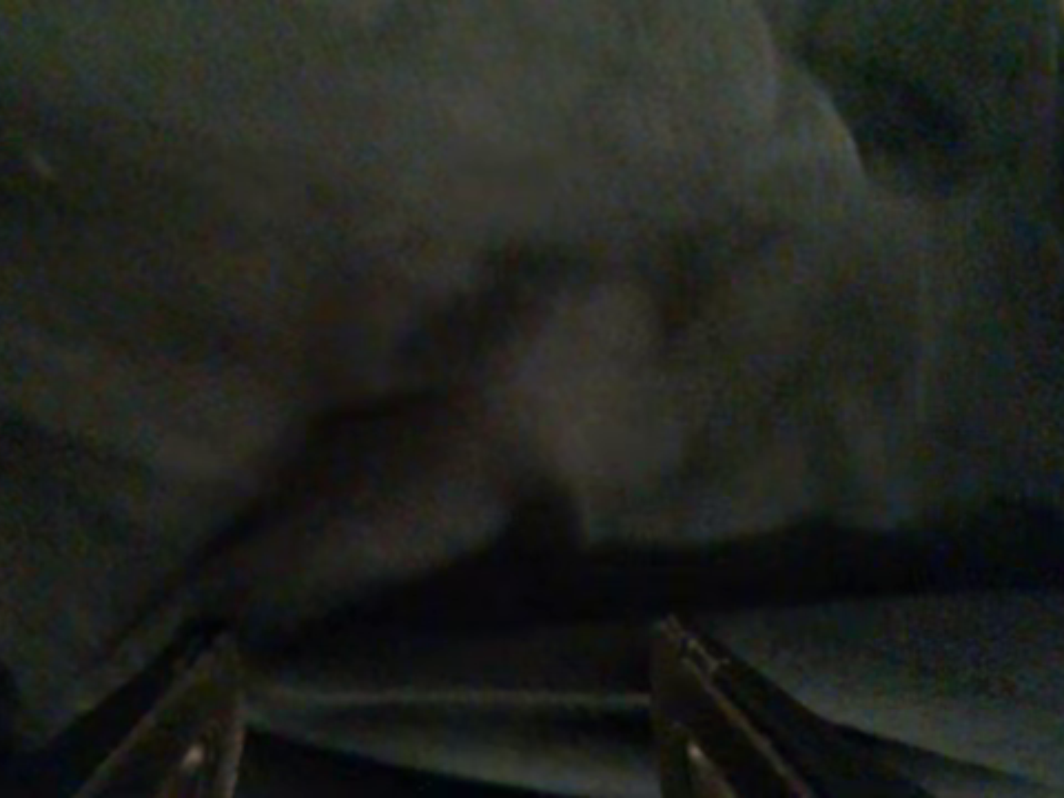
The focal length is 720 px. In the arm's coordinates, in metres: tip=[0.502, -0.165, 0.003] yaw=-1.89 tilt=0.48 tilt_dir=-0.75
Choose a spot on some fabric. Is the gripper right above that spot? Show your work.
Fabric: pixel (420, 340)
Going straight down, the gripper lands at: (437, 646)
Gap right in the picture: about -0.003 m
Gap up in the picture: about 0.041 m
Picture right, in the arm's axes = (cos(yaw), sin(yaw)) = (cos(-1.89), sin(-1.89)) = (-0.314, -0.949)
Picture up, in the arm's axes = (-sin(yaw), cos(yaw)) = (0.949, -0.314)
Move = gap right * picture right + gap up * picture up = -0.003 * (-0.314, -0.949) + 0.041 * (0.949, -0.314) = (0.040, -0.010) m
Goal = tip + move = (0.502, -0.165) + (0.040, -0.010) = (0.542, -0.175) m
Length of the move = sqrt(0.040^2 + (-0.010)^2) = 0.041 m
Lined up (within 0.02 m)? 0.041 >= 0.02, so no
